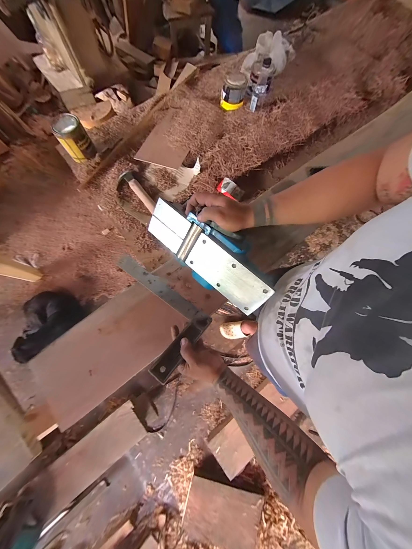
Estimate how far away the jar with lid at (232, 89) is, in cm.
75.0
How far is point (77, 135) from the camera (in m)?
0.62
